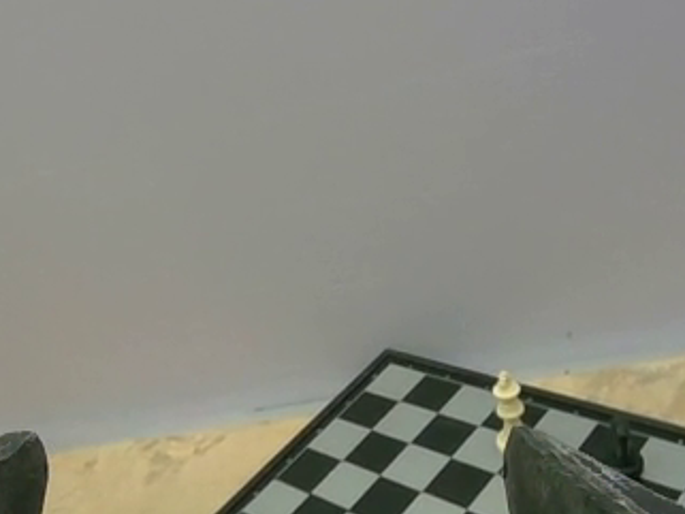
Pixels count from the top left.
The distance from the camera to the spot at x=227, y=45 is 58 centimetres.
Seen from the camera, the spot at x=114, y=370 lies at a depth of 73 centimetres.
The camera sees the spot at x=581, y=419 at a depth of 57 centimetres.
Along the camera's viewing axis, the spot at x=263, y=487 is 59 centimetres out.
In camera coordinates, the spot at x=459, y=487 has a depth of 54 centimetres.
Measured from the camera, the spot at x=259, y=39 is 58 centimetres away.
